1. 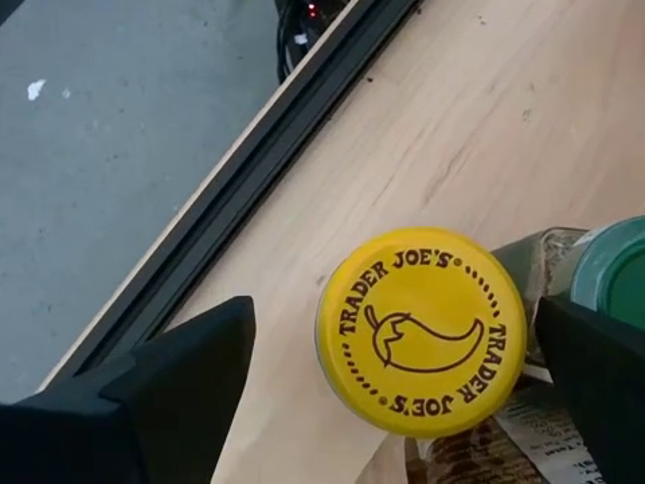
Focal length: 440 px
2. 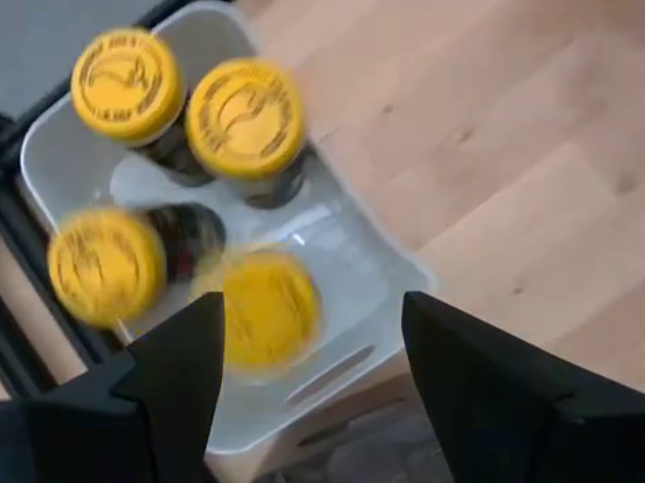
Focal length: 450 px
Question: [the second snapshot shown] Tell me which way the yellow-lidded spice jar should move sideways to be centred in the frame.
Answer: right

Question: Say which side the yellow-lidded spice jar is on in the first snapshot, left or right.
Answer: right

